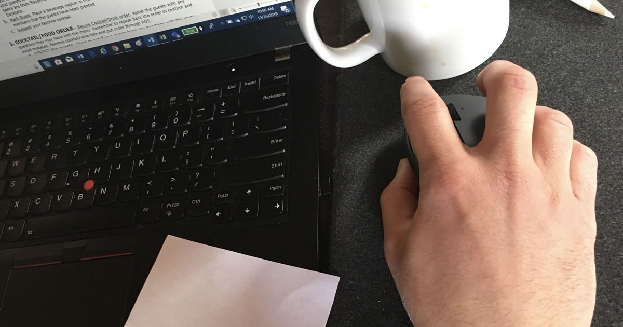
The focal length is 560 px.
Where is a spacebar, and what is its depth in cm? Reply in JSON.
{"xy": [80, 221], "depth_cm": 42.1}
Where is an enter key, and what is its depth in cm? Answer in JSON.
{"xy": [258, 146], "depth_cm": 40.9}
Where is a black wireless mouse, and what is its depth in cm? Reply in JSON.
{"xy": [462, 122], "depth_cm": 34.8}
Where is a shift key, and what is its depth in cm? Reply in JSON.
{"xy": [252, 171], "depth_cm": 39.8}
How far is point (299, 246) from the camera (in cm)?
37.3
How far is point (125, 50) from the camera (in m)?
0.45
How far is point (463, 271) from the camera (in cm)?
29.8
